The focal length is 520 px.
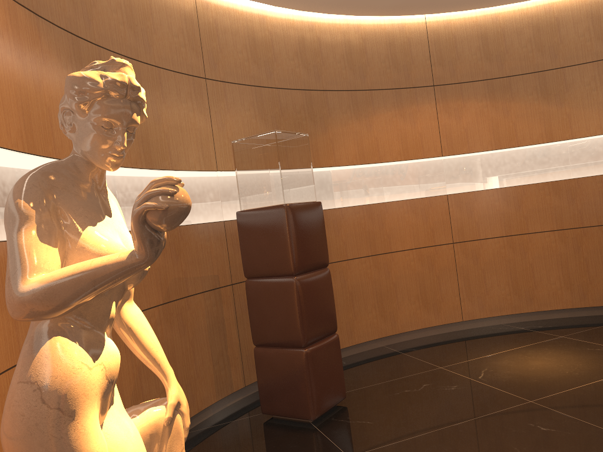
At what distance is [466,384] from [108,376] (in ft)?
10.8

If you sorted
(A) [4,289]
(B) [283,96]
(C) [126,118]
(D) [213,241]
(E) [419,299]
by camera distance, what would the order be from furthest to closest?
(E) [419,299] → (B) [283,96] → (D) [213,241] → (A) [4,289] → (C) [126,118]

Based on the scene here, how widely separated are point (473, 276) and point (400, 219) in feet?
3.32

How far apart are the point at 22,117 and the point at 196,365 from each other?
6.83ft

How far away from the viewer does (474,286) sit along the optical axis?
552 cm

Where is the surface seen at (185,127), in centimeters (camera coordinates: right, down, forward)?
(-88, -74, 393)

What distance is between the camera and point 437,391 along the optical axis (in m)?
3.85

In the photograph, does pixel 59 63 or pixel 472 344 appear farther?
pixel 472 344

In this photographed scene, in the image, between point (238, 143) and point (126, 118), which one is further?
point (238, 143)

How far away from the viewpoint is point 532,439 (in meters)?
2.92

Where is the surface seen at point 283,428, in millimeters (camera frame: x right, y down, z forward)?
(-121, 1364, 3522)

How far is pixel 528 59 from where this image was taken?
5450 mm

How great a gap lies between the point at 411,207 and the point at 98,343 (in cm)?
452

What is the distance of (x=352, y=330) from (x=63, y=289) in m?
4.25

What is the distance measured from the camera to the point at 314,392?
351cm

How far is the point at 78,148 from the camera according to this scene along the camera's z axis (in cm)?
131

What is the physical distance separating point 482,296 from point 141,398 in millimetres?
3728

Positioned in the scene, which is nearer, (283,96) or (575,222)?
(283,96)

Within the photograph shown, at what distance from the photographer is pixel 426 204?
17.9 feet

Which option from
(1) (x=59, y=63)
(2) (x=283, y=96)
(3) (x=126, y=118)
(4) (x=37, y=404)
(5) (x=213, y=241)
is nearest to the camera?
(4) (x=37, y=404)

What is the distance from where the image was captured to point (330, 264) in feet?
16.4

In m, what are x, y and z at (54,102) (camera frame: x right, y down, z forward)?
(-1.30, -0.65, 2.74)

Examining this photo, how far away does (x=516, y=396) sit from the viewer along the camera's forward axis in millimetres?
3561
